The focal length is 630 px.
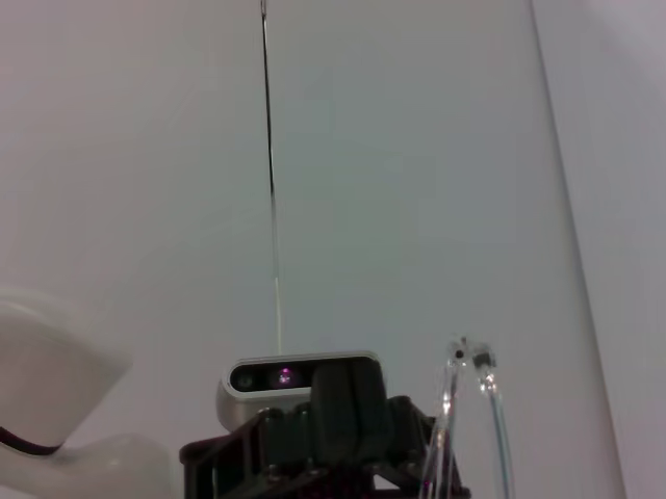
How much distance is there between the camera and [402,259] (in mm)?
705

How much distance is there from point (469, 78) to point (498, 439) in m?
0.43

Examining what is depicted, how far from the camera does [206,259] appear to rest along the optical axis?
657 mm

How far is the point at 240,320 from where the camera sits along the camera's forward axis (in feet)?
2.12

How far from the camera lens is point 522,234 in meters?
0.75

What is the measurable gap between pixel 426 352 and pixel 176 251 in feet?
0.94

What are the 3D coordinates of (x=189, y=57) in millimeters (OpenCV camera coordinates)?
(-171, -220, 722)

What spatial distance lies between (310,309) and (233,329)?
0.08 metres

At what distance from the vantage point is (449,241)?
724mm

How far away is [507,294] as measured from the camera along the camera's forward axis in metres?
0.72

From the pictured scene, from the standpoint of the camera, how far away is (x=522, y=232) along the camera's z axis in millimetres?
749

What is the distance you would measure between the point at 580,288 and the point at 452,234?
0.17 metres

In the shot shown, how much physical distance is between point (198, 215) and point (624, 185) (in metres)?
0.46

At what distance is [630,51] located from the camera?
0.66m

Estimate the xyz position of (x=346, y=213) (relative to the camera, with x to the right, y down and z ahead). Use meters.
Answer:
(0.007, -0.042, 0.705)

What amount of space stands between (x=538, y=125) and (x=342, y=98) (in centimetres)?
25.3

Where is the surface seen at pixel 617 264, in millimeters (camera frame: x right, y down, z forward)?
(303, 15, 693)

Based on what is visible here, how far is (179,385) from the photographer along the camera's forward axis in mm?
620
